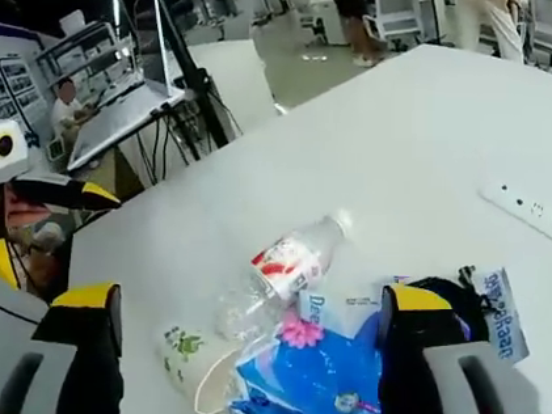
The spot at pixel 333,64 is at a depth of 306.3 centimetres.
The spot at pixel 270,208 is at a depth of 38.9 centimetres.
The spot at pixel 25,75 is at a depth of 225.6 centimetres.
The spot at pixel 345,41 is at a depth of 337.9 centimetres.
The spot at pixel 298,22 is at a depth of 401.0 centimetres.
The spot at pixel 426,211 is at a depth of 30.5 centimetres.
